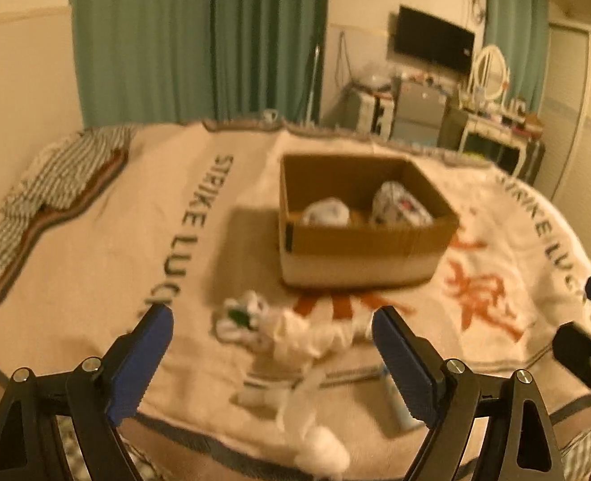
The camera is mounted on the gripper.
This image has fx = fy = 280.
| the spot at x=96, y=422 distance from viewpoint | 4 cm |
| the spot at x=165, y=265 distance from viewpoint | 37 cm |
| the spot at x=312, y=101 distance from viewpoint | 210 cm |
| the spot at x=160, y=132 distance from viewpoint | 61 cm |
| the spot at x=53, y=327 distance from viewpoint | 21 cm |
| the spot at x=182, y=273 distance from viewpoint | 36 cm |
